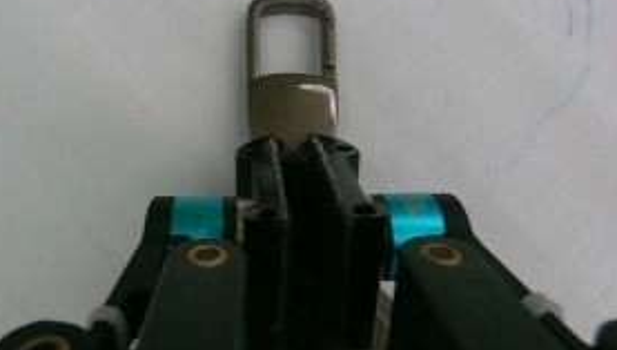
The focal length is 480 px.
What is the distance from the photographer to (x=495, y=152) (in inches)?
4.91

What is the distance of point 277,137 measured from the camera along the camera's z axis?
96 mm

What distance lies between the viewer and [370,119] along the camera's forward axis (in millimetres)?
120

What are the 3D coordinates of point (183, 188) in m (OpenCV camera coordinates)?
(-0.029, 0.003, 0.109)

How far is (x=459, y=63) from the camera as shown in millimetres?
126

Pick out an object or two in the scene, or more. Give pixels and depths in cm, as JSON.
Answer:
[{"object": "dark metal snap hook", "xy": [295, 61], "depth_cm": 11.8}]

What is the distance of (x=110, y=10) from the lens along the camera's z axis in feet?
0.365

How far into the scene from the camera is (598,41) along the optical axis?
13.4cm

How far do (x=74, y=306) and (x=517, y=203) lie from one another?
10.6cm

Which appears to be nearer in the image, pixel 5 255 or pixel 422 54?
pixel 5 255

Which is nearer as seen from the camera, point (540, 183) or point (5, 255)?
point (5, 255)

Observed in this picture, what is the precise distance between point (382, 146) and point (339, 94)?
0.016 m

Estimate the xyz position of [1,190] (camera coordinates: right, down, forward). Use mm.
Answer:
(-70, 4, 101)

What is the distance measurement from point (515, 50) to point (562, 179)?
0.034m

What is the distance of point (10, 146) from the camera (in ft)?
0.337

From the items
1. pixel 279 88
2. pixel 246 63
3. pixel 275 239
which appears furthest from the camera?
pixel 246 63

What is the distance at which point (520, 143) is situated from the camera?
0.126m

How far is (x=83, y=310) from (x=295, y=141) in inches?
2.34
